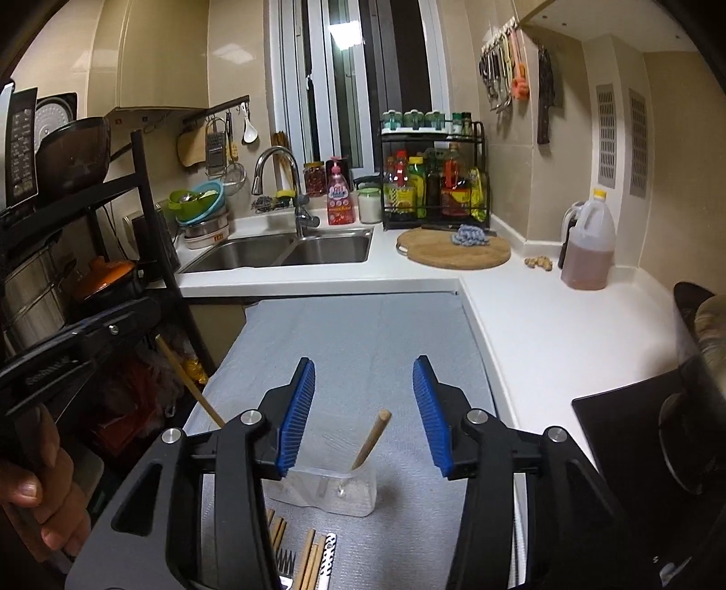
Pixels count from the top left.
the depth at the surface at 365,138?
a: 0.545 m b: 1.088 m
b

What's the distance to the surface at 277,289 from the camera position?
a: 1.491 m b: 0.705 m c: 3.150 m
b

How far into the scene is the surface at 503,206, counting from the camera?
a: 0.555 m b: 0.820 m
b

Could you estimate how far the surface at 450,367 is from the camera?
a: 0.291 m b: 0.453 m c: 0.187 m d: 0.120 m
b

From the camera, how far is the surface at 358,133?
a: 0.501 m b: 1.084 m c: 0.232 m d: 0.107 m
b

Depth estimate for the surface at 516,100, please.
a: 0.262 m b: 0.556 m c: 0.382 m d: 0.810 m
b

